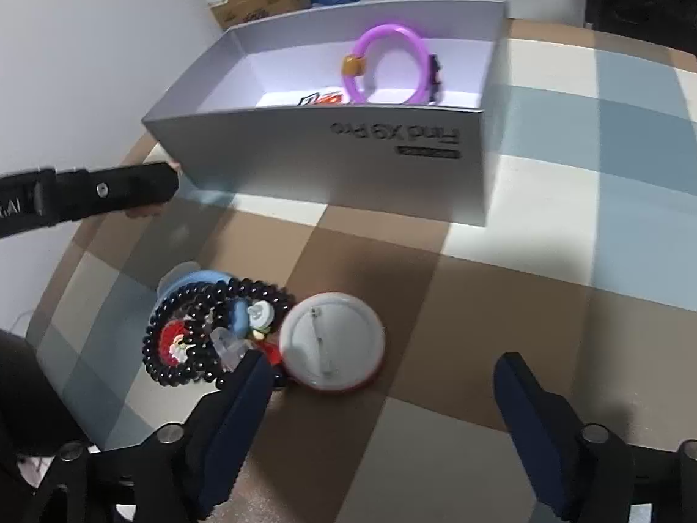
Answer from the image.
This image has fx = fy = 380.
Does the round white badge at (332, 338) measure wider than 0.65 inches? Answer yes or no.
Yes.
Relative to where the round white badge at (332, 338) is in the frame, is the grey box at (427, 161) up or down?
up
